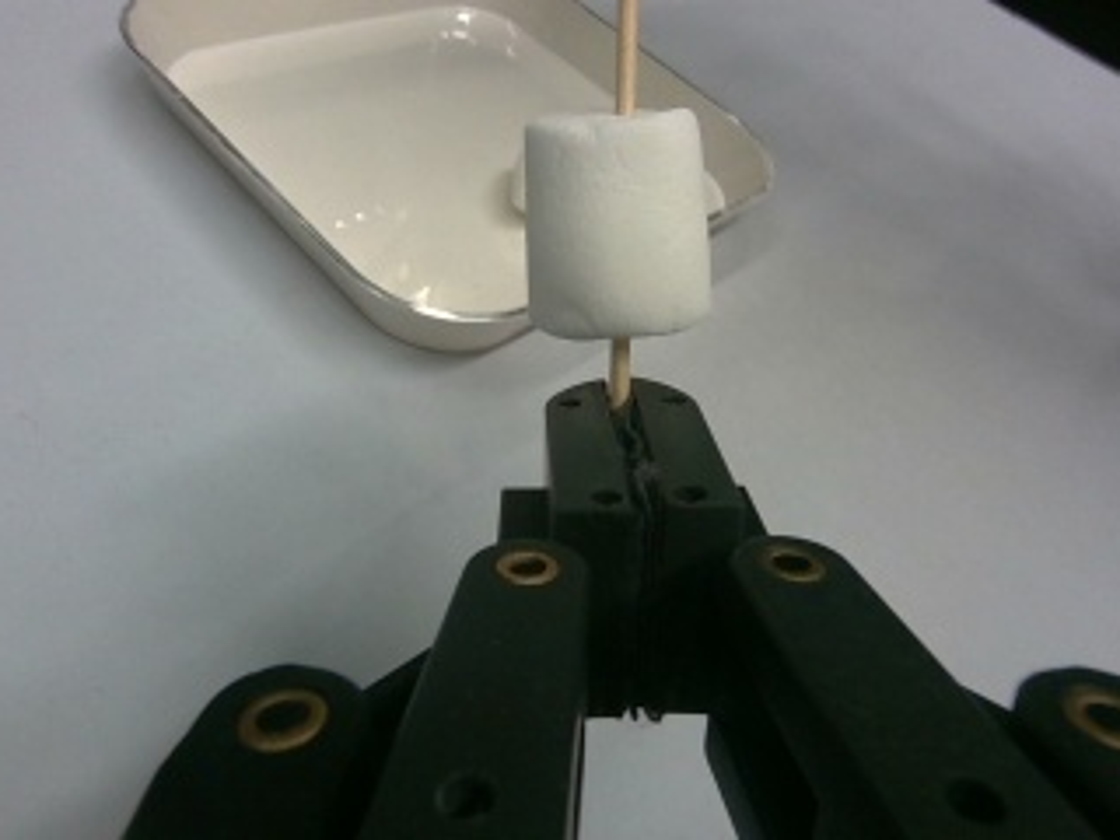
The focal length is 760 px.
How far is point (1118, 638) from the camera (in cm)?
18.2
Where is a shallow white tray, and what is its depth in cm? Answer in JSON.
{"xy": [358, 99], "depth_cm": 23.3}
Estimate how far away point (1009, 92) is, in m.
0.372
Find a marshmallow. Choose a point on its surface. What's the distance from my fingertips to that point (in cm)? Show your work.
Where the fingertips would meet: at (607, 471), depth ≈ 11.4 cm
Marshmallow: at (617, 215), depth ≈ 8.8 cm
Forward = object depth − fingertip depth = 8.8 − 11.4 = -2.6 cm
Right of the fingertips ≈ -0.1 cm
Down from the fingertips ≈ -3.1 cm
Total distance = √(forward² + right² + down²) = √((-2.6)² + (-0.1)² + (-3.1)²) = 4.0 cm
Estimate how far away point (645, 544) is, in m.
0.081
